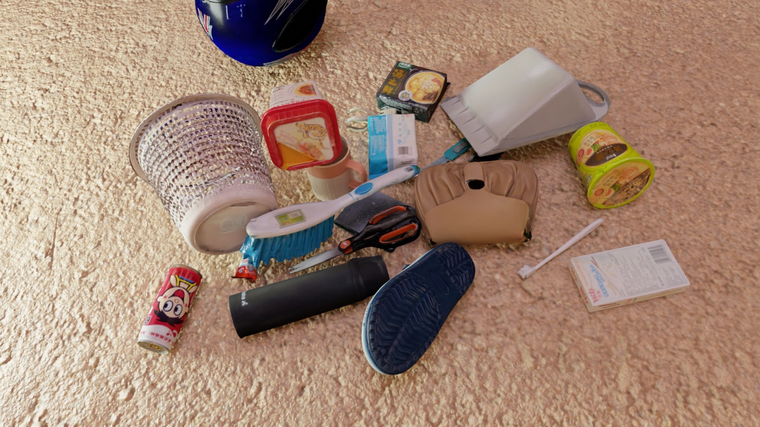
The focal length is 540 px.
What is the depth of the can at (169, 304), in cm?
85.6
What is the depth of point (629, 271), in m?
0.830
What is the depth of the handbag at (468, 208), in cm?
89.9
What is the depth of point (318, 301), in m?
0.821
